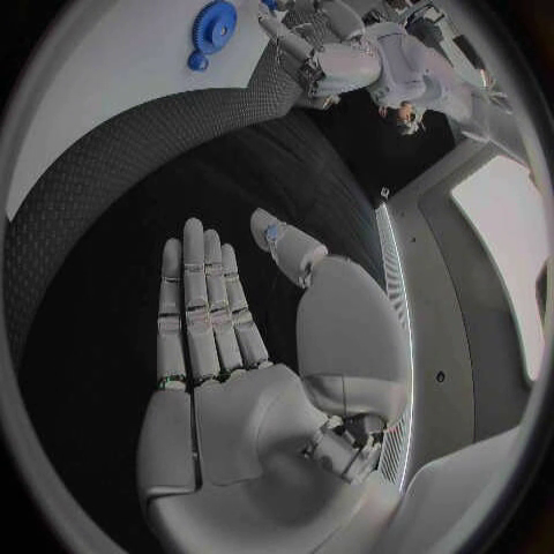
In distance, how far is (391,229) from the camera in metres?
2.028

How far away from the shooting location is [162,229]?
18.2 cm

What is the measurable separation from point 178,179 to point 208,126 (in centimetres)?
10.5

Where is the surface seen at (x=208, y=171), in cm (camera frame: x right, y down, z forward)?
(-12.8, -16.0, 25.8)

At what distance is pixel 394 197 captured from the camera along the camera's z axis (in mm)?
2219

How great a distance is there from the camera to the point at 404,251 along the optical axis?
1.647 metres

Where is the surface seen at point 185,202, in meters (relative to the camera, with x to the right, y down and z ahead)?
(-0.144, -0.093, 0.215)

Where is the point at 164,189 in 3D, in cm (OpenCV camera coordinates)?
(-17.0, -10.5, 18.9)

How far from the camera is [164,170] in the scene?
0.190 m

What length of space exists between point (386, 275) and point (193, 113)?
91.08 inches

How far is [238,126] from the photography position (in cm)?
32.0

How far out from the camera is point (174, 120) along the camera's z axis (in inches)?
5.81

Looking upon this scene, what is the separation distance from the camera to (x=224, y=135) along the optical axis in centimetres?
30.2

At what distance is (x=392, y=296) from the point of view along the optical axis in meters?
1.553
